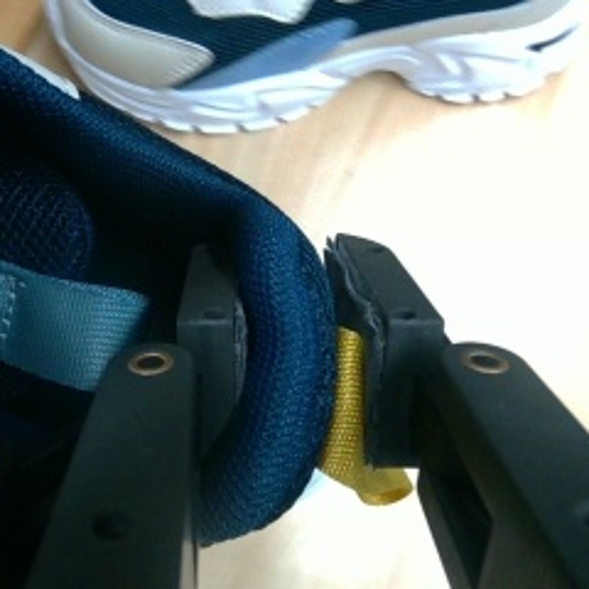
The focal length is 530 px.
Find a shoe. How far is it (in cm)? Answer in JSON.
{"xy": [214, 67], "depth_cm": 19.0}
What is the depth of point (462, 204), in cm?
23.2
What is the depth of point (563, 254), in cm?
23.3
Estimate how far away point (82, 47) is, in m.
0.193
